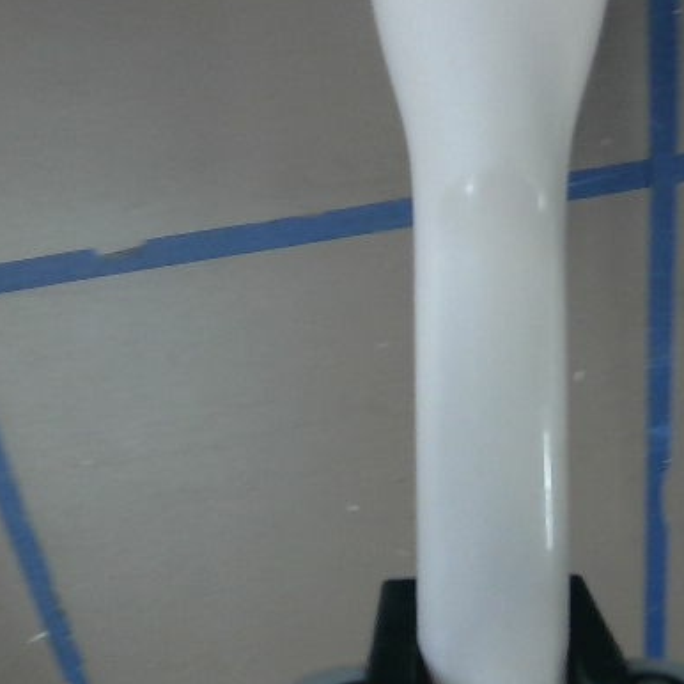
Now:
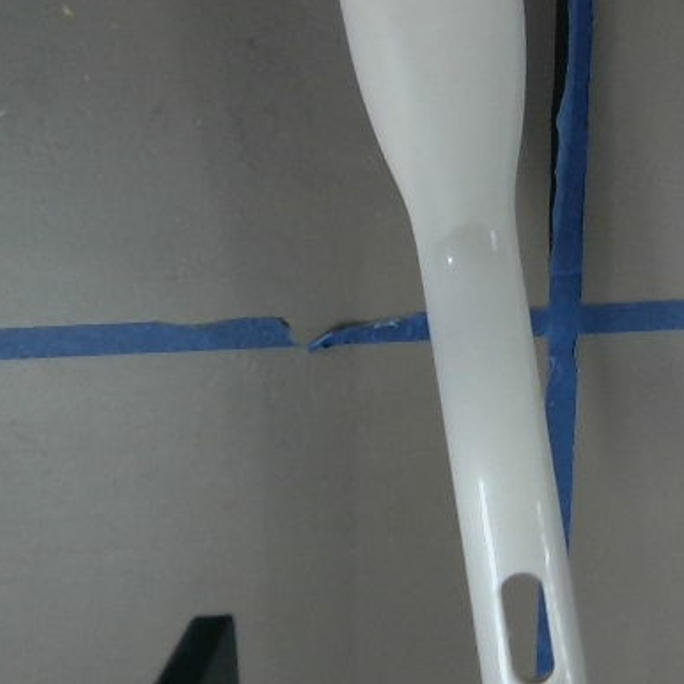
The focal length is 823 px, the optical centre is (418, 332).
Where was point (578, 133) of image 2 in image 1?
out of view
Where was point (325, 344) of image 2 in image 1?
out of view
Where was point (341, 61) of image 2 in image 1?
out of view
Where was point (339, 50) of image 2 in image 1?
out of view
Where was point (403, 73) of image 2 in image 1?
out of view
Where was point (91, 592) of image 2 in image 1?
out of view
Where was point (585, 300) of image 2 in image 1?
out of view
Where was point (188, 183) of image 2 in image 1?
out of view
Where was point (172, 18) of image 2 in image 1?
out of view
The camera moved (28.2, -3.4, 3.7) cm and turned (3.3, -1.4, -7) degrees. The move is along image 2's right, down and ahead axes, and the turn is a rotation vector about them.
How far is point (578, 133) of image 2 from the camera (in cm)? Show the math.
Match in image 1: out of view, so can't triangulate
Depth by eye ≈ 22.7 cm
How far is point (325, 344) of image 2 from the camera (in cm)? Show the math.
Match in image 1: out of view, so can't triangulate
Depth by eye ≈ 24.6 cm
